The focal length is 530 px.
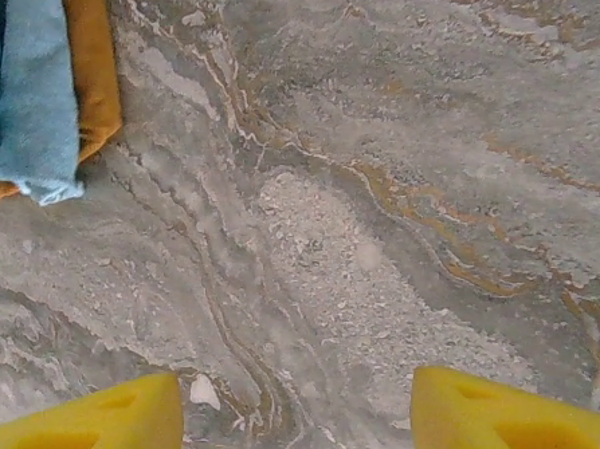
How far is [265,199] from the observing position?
26.1 centimetres

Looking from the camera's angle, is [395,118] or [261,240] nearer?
[395,118]

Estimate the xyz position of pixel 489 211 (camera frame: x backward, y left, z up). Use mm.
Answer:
(-206, -74, 5)

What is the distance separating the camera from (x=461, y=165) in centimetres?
21.1

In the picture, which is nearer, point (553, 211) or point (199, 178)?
point (553, 211)

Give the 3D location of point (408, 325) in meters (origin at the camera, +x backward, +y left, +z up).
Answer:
(-0.227, -0.046, -0.043)

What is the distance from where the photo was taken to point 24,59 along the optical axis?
29.5 cm

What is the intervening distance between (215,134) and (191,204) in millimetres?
41

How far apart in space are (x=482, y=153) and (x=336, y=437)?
145mm

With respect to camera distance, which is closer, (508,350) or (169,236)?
(508,350)

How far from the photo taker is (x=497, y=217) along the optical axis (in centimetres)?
20.5

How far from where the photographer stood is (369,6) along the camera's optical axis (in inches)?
8.86

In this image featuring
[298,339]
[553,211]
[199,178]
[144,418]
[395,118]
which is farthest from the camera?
[199,178]

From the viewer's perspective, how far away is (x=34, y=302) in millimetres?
369

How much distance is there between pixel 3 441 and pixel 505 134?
0.188 metres

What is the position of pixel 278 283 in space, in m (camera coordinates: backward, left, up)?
(-0.260, 0.011, -0.029)

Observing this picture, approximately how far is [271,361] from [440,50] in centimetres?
16.6

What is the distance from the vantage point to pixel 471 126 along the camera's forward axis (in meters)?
0.207

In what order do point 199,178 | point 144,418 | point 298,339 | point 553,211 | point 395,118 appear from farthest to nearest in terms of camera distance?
1. point 199,178
2. point 298,339
3. point 395,118
4. point 553,211
5. point 144,418

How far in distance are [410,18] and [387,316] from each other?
0.421ft

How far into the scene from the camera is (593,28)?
7.20 inches

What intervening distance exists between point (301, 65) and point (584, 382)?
0.176 meters

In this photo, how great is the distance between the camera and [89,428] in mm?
73
